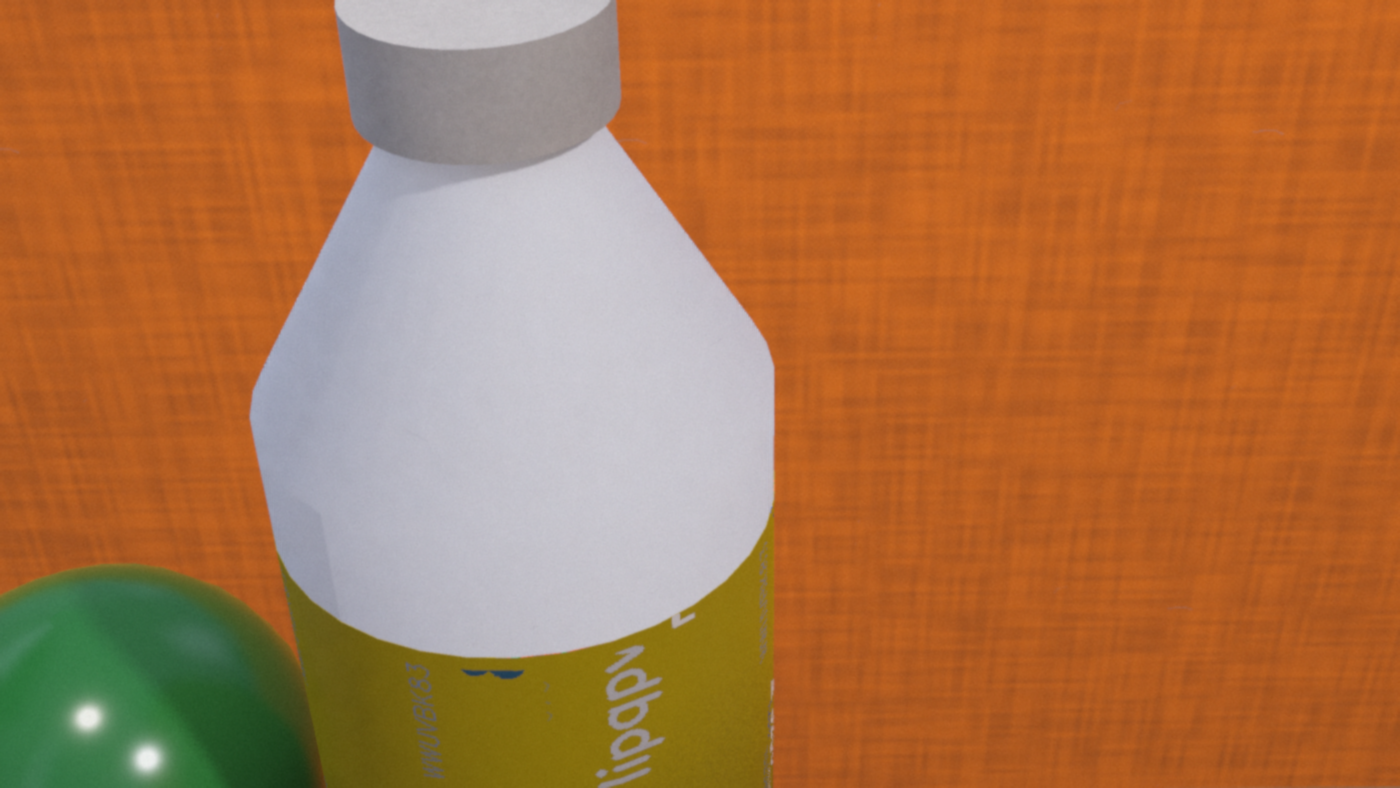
Input: Give an estimate of the distance between the point at <1210, 281> and the point at <788, 245>. Measure in m. Reply in plain English.
Output: I'd say 0.14 metres.
Input: Could you estimate how far the point at <1210, 281> is from the camera in m? Reply in plain English.
Output: That's 0.58 metres.
Input: Compare the point at <430, 417> with the point at <1129, 259>: which one is closer to the camera? Reply in plain English.
Output: The point at <430, 417> is in front.
